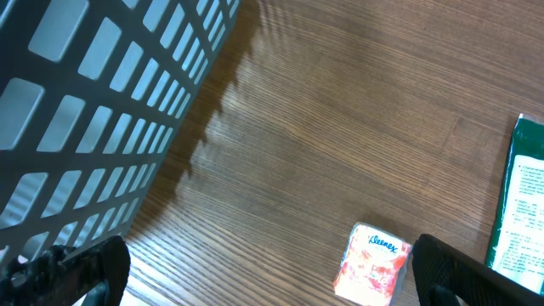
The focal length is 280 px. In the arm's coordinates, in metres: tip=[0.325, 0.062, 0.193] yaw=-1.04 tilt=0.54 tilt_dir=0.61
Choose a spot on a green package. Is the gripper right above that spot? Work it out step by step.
Green package: at (514, 258)
Spot straight below the gripper: (280, 200)
Gap right in the image ≈ 0.232 m
Gap up in the image ≈ -0.054 m
Image right, in the arm's axes = (cos(yaw), sin(yaw)) = (cos(-1.04), sin(-1.04)) = (0.506, -0.862)
Image up, in the arm's axes = (-sin(yaw), cos(yaw)) = (0.862, 0.506)
Move = gap right · image right + gap up · image up = 0.232 · (0.506, -0.862) + (-0.054) · (0.862, 0.506) = (0.071, -0.227) m
Goal = tip + move = (0.325, 0.062) + (0.071, -0.227) = (0.396, -0.165) m
Length of the move = √(0.071² + (-0.227)²) = 0.238 m
Lined up (within 0.02 m)? 0.238 ≥ 0.02, so no
